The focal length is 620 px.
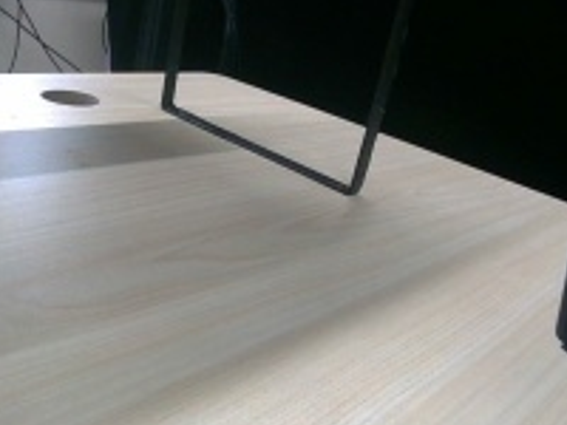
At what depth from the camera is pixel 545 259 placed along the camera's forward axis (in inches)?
15.49

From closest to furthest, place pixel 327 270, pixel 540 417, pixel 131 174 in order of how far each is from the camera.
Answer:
pixel 540 417, pixel 327 270, pixel 131 174

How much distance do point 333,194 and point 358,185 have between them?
24 mm

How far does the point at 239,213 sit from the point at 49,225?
4.28 inches

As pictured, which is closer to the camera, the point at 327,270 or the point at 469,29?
the point at 327,270

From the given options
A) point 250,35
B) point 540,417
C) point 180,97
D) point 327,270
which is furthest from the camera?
point 250,35

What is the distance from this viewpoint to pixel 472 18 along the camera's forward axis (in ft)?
3.820

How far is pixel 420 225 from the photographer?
0.402 metres

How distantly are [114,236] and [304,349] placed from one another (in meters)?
0.109

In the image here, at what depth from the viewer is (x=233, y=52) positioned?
1.538 metres

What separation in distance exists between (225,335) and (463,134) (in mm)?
1055

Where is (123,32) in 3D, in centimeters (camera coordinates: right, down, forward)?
(-45.5, -51.0, 168.1)

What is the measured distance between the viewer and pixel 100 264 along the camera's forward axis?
0.265m

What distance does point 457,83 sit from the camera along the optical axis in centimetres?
120.2

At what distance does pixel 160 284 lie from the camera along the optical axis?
262 millimetres

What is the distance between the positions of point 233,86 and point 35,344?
528mm

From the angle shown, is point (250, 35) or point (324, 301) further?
point (250, 35)

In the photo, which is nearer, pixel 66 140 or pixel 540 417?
pixel 540 417

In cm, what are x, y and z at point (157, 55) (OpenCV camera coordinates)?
(-34.9, -43.4, 165.1)

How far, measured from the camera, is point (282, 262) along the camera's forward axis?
1.011 ft

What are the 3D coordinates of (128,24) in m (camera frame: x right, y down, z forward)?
(-0.438, -0.533, 1.678)

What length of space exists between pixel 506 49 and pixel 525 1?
0.284 feet

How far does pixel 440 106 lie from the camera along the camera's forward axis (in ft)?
4.037
